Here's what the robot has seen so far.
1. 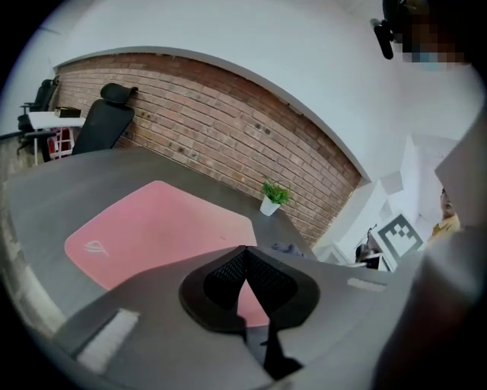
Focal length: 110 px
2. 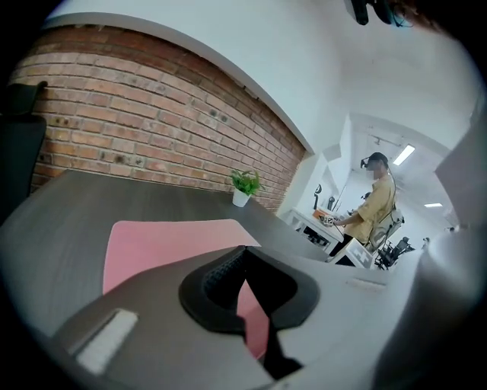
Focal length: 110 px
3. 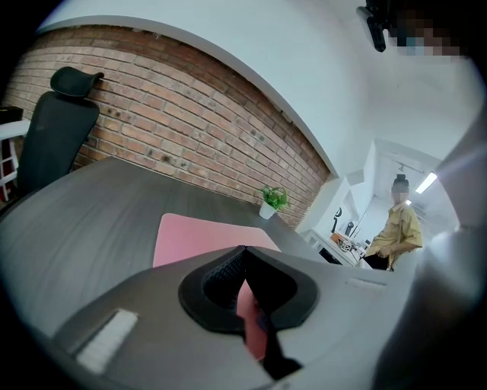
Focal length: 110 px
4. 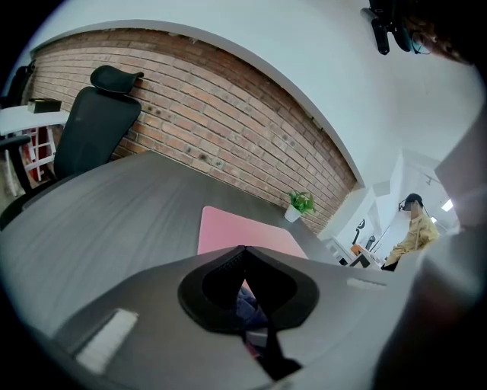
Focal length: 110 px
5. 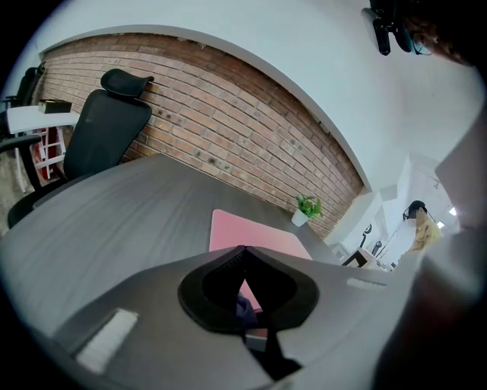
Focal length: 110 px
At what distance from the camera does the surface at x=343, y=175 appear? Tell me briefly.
The depth of the surface at x=343, y=175 is 872 mm.
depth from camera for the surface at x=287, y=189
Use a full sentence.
The z-distance from the camera to the surface at x=287, y=189 is 824 mm.
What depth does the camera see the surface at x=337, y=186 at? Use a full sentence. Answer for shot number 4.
Seen from the camera, the surface at x=337, y=186 lies at a depth of 989 mm.
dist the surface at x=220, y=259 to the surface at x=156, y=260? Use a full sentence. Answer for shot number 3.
The 3D distance between the surface at x=220, y=259 and the surface at x=156, y=260 comes to 211 mm.
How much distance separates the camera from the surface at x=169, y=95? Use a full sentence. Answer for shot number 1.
Measured from the camera, the surface at x=169, y=95 is 543 mm away.
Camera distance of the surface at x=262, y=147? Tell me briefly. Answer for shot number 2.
The depth of the surface at x=262, y=147 is 854 mm.
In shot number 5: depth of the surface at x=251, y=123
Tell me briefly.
The depth of the surface at x=251, y=123 is 605 mm.
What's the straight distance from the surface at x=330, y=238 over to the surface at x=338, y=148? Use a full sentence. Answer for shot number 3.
Measured point to point, the surface at x=330, y=238 and the surface at x=338, y=148 are 997 mm apart.
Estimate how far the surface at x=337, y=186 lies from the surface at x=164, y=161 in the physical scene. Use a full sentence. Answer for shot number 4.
The surface at x=337, y=186 lies at a distance from the surface at x=164, y=161 of about 1445 mm.
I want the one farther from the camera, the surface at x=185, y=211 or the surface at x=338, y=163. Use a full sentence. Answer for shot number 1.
Ranking the surface at x=185, y=211 and the surface at x=338, y=163 by depth, the farther comes out as the surface at x=338, y=163.
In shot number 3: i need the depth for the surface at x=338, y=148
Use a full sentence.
The estimated depth of the surface at x=338, y=148 from the camera is 889 mm.
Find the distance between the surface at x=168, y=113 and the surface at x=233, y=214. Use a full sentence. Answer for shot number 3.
distance from the surface at x=168, y=113 to the surface at x=233, y=214 is roughly 616 mm
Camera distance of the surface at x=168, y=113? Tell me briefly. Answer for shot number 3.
The surface at x=168, y=113 sits 441 mm from the camera.
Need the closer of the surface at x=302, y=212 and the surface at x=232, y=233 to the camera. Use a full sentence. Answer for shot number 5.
Of the surface at x=302, y=212 and the surface at x=232, y=233, the camera is closer to the surface at x=232, y=233.
